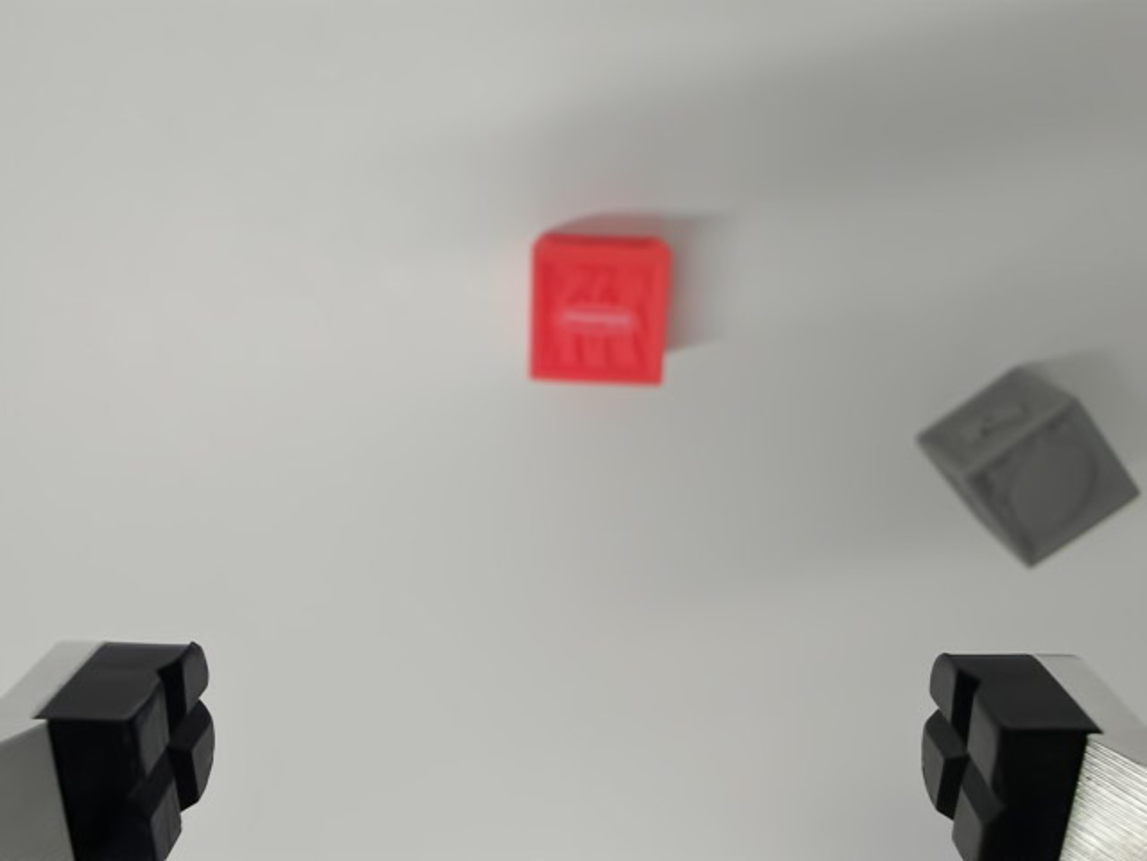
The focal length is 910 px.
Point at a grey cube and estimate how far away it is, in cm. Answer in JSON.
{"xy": [1026, 456], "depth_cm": 37.2}
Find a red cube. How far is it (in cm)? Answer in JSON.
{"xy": [599, 286], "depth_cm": 35.4}
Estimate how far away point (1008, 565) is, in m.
0.440
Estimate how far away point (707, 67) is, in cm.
37.9
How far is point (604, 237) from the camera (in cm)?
39.9
